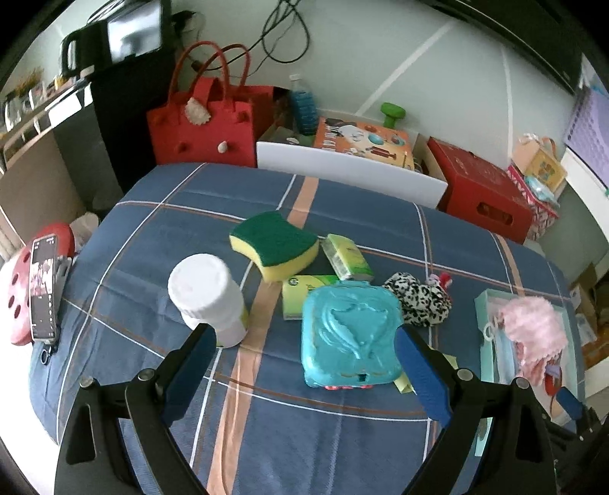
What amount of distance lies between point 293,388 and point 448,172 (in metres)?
0.564

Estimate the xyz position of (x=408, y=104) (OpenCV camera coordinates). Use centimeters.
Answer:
(31.0, -46.6, 52.6)

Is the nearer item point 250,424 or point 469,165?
point 250,424

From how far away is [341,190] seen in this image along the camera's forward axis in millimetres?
397

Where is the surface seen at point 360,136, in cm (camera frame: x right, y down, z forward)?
(13.3, -29.4, 48.3)

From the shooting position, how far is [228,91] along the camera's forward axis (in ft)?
1.174

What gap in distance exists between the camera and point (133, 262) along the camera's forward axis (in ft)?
0.866

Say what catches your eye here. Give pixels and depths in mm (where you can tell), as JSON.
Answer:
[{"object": "pale green wall", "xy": [362, 50]}, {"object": "teal case", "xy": [351, 335], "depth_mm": 156}, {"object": "red felt bag", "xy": [201, 126], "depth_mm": 417}]

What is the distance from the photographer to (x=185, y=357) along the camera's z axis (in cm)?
7.7

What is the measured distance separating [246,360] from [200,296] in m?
0.100

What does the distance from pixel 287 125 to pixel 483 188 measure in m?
0.545

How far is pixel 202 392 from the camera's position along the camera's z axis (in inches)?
7.54

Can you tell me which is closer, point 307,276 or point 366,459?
point 366,459

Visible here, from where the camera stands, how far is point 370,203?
0.381 metres

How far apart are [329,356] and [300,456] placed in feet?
0.388

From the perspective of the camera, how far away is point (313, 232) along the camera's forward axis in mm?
326

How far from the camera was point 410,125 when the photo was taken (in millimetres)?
576

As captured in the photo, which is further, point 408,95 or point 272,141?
point 408,95
